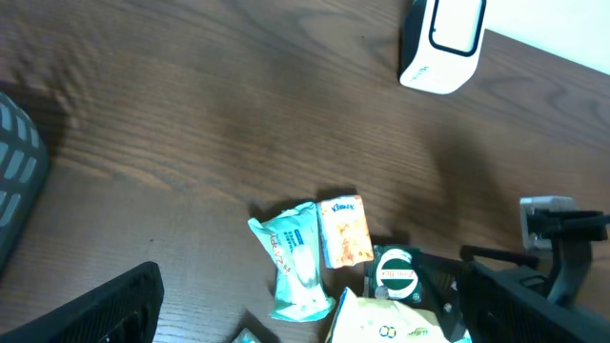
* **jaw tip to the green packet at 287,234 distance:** 223 millimetres
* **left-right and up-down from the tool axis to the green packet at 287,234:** 20 millimetres left, then 124 millimetres down
